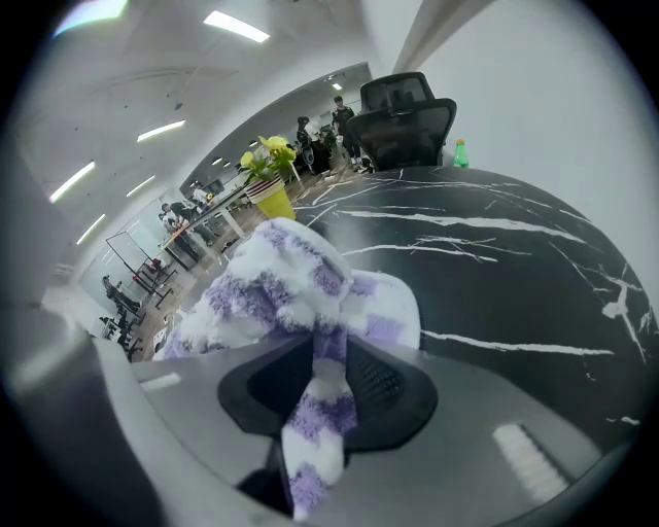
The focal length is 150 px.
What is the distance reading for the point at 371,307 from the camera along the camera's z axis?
0.381ft

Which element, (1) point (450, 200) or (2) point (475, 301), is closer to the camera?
(2) point (475, 301)

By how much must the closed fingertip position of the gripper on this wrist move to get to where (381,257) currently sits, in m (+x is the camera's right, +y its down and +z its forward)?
(0.059, -0.054, 0.058)

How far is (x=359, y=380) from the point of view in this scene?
0.267 ft

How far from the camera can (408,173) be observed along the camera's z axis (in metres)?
0.305

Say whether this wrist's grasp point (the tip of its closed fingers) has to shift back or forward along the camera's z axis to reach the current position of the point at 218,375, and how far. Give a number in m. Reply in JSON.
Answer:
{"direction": "back", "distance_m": 0.064}

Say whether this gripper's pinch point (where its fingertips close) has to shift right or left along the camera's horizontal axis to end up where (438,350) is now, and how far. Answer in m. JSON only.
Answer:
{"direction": "right", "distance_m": 0.079}

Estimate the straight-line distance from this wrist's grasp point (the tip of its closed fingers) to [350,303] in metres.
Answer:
0.033

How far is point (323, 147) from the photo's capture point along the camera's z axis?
3.745m

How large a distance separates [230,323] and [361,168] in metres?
3.393

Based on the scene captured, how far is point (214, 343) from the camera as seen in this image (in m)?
0.077

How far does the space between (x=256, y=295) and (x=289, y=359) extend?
0.150 ft

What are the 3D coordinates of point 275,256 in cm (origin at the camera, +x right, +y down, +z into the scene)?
(-4.1, -0.1, 10.6)

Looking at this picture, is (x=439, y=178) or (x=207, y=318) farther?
(x=439, y=178)

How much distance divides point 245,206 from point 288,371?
5047 millimetres

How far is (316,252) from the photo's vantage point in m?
0.111

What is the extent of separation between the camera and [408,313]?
105 mm

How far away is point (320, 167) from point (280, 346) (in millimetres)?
4632

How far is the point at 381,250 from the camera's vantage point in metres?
0.172

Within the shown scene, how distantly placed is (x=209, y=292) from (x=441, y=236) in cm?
22.6

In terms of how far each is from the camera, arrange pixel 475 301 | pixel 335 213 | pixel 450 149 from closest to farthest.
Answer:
pixel 475 301 < pixel 335 213 < pixel 450 149

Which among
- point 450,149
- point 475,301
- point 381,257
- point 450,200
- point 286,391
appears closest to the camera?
point 286,391

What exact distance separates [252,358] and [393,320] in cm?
9.3

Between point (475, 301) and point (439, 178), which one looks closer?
point (475, 301)

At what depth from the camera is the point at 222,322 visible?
84mm

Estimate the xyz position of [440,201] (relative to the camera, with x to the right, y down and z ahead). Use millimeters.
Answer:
(159, -86, 198)

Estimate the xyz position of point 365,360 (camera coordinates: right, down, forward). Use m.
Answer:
(0.018, 0.057, 0.077)
